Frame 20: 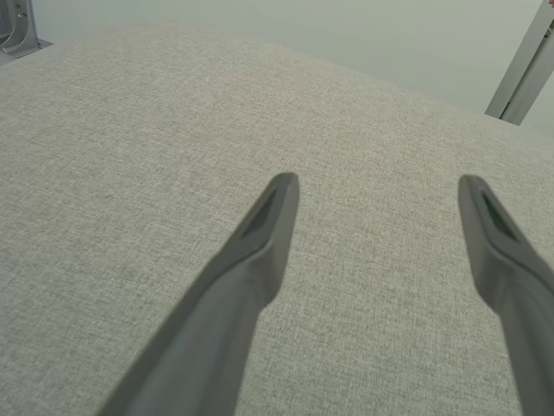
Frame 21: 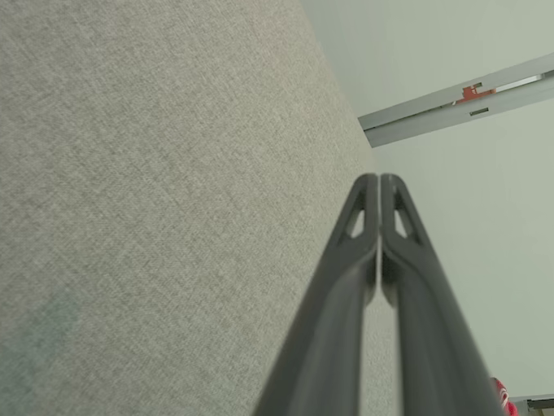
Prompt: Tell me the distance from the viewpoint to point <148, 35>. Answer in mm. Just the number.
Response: 208

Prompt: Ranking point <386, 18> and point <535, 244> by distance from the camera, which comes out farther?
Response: point <535, 244>

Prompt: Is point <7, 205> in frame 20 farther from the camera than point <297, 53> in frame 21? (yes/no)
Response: no

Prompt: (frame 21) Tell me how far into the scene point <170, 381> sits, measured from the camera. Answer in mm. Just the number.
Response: 187

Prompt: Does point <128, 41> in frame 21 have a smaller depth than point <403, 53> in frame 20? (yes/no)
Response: yes

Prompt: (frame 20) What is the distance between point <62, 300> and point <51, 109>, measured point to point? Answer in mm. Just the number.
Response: 160

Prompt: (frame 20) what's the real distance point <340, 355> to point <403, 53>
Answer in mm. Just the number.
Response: 637

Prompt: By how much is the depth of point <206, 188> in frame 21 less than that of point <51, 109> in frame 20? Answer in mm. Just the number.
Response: 88

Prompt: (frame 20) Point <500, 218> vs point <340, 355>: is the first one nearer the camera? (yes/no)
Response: yes

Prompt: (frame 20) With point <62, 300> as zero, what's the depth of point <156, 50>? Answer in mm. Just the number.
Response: 187

